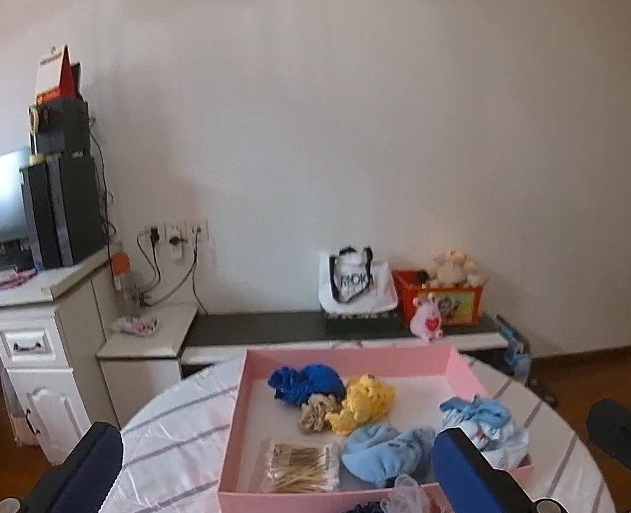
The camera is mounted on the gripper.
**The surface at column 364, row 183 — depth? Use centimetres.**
about 148.6 cm

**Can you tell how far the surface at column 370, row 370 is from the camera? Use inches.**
about 20.3 in

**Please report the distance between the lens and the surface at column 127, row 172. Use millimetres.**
about 1364 mm

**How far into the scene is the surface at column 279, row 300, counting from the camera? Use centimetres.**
about 156.9 cm

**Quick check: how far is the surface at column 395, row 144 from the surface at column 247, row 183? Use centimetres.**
about 61.6 cm

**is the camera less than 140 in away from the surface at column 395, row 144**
yes

